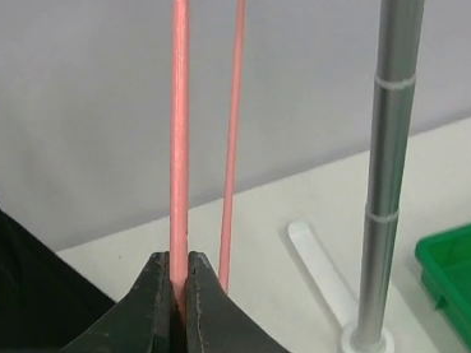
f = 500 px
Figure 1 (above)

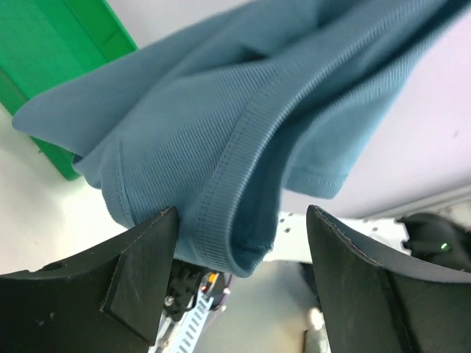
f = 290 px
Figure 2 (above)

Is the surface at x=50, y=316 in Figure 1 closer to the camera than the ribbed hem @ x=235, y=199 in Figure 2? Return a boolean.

false

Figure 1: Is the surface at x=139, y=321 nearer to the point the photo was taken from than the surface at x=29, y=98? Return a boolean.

true

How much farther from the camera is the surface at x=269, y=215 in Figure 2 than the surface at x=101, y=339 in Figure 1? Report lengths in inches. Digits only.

3.2

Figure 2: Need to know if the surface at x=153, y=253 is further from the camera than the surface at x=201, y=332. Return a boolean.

false

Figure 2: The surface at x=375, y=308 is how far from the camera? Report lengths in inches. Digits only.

2.8

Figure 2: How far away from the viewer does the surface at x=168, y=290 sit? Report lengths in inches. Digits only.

16.4

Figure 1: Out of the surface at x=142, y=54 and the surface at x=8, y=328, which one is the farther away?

surface at x=142, y=54

